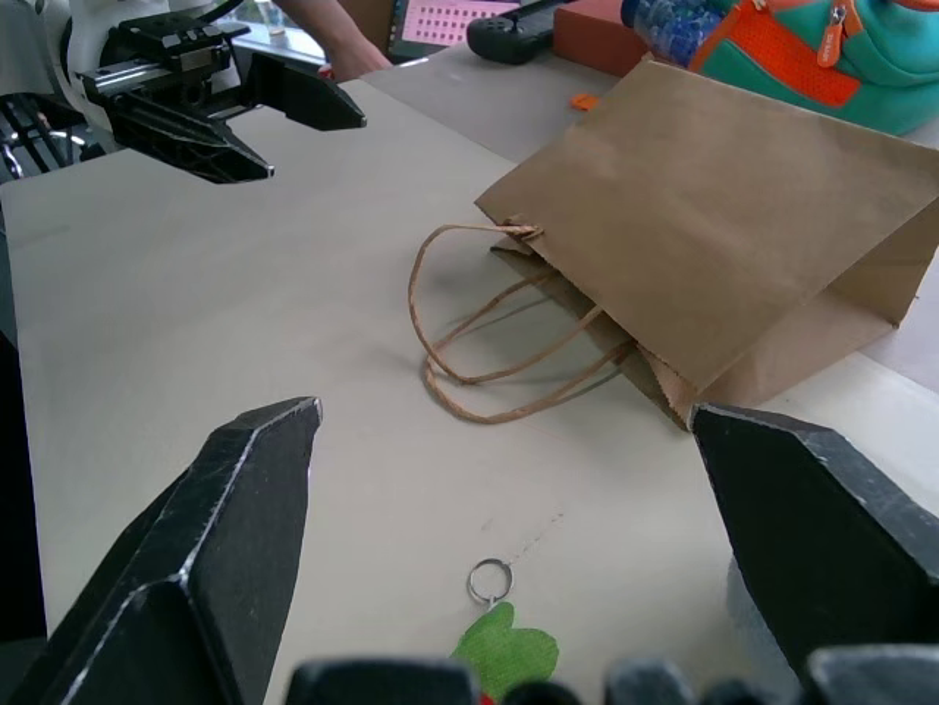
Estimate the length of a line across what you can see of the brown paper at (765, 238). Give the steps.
True span ≈ 20.7 cm
Endpoints: (617, 85), (866, 343)
Span in pixels = √((866 − 617)² + (343 − 85)²) = 359 px
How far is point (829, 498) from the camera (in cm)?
6.8
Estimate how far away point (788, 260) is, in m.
0.249
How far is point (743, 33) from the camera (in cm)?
41.5
